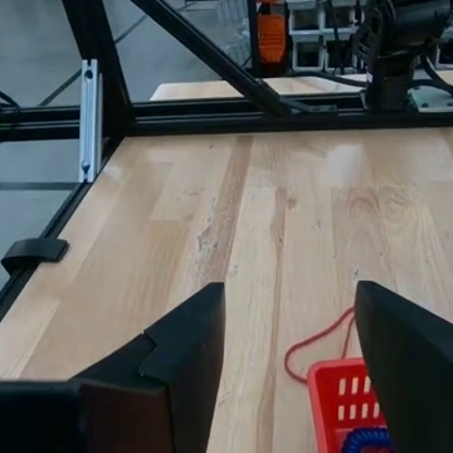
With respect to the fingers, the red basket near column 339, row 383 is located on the right.
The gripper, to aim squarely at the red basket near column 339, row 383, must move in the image down.
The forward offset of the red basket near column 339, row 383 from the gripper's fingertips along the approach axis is 0.09m.
